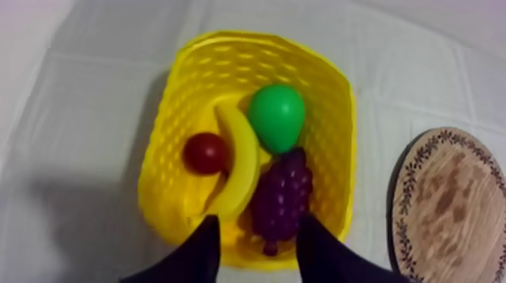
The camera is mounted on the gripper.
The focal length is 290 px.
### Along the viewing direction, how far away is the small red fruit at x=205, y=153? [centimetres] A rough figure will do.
32 centimetres or so.

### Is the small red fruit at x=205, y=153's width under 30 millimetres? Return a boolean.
False

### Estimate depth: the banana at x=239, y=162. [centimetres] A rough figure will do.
The depth is 32 centimetres.

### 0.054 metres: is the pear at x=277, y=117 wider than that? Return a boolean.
True

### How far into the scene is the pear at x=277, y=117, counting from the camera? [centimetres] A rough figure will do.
33 centimetres, roughly.

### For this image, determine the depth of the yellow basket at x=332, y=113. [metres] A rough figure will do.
Maybe 0.31 metres.

